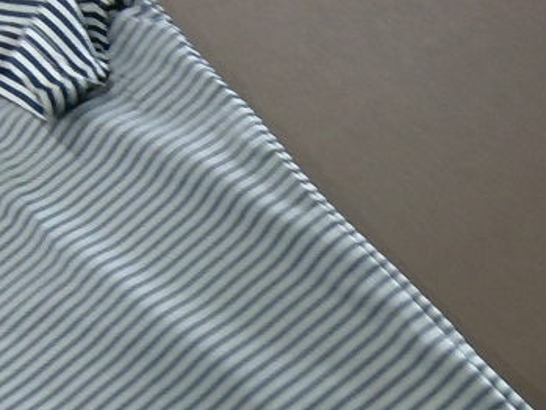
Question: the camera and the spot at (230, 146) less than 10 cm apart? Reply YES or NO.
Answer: NO.

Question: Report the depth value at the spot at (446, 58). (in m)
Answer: Roughly 0.306 m.

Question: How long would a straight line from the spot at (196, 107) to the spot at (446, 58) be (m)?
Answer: Roughly 0.113 m.

